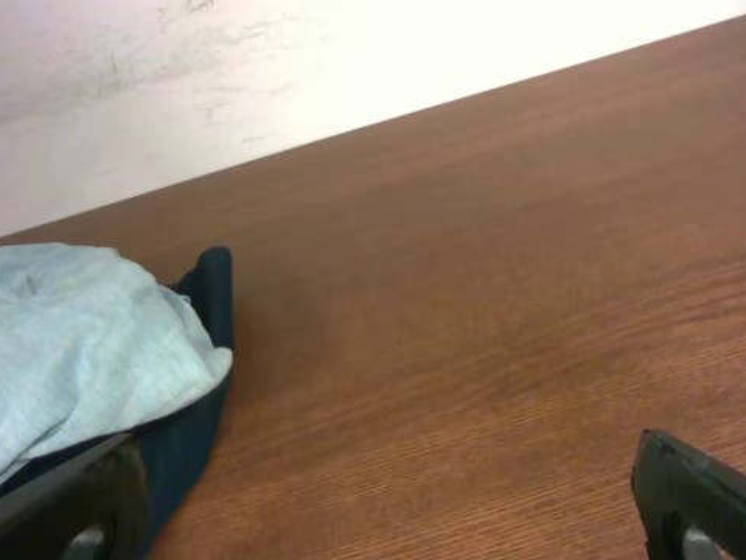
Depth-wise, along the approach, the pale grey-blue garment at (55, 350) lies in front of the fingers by 13 cm.
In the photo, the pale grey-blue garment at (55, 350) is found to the left of the gripper.
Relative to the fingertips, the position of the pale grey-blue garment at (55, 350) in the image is higher.
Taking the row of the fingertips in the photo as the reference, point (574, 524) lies below it.
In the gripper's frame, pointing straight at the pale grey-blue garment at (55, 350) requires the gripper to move down.
